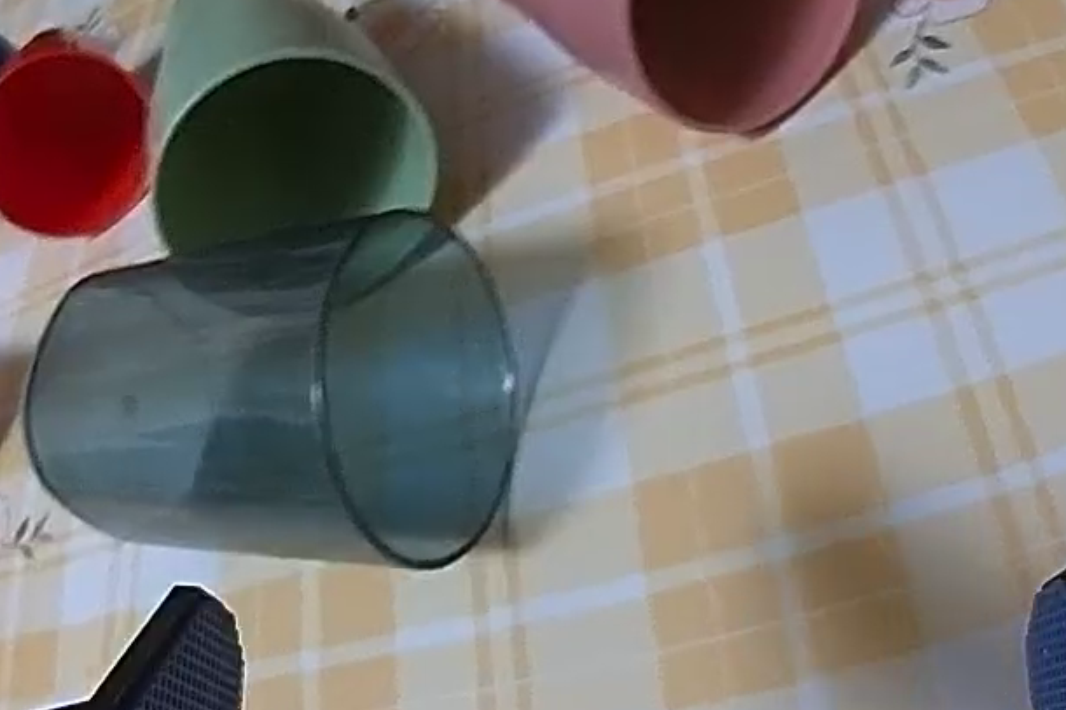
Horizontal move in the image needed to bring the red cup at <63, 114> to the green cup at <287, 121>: right.
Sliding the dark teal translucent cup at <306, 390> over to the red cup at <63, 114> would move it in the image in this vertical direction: up.
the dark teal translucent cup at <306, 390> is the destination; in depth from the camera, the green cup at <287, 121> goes closer
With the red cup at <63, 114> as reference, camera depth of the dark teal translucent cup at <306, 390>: closer.
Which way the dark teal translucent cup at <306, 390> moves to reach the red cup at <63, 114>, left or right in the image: left.
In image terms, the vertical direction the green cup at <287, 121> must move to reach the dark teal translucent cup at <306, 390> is down.
